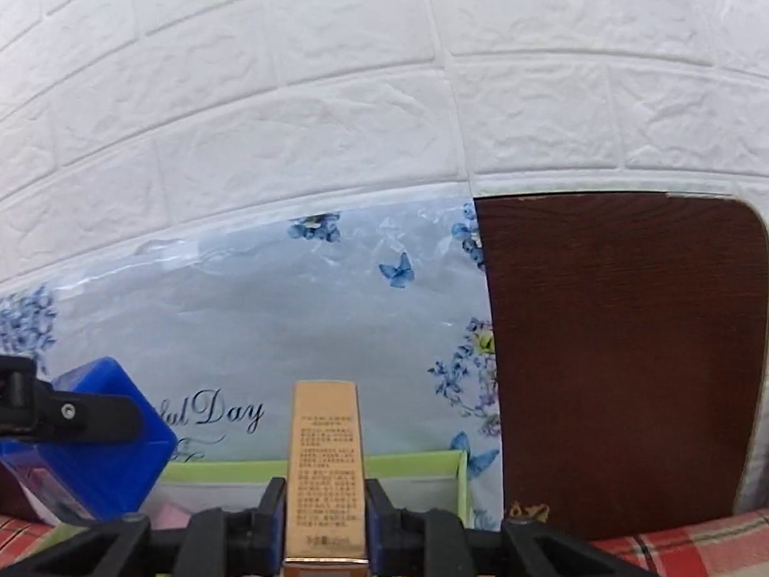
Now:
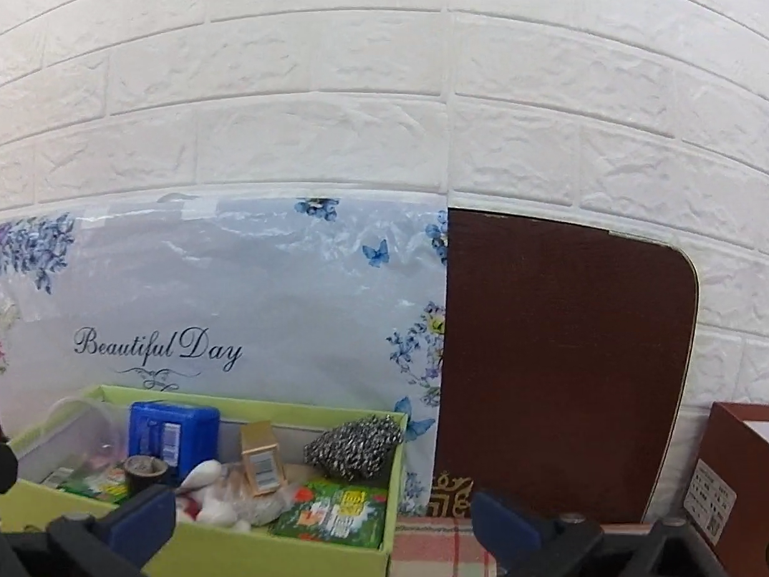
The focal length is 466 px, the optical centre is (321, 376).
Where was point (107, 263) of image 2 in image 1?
[97, 333]
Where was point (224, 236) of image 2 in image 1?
[215, 282]
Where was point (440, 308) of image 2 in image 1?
[485, 323]
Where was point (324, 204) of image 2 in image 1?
[323, 222]
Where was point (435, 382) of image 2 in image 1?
[492, 409]
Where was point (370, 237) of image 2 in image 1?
[387, 253]
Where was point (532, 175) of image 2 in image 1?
[565, 138]
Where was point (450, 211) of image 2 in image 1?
[477, 202]
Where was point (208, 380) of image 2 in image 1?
[234, 445]
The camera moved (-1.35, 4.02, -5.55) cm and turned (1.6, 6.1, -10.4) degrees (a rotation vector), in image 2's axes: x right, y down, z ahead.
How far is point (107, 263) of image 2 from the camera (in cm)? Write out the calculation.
In image 1: (97, 333)
Lens distortion: too large to triangulate
Depth ≈ 36.9 cm
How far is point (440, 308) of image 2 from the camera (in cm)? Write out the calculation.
In image 1: (485, 323)
Lens distortion: too large to triangulate
Depth ≈ 32.7 cm
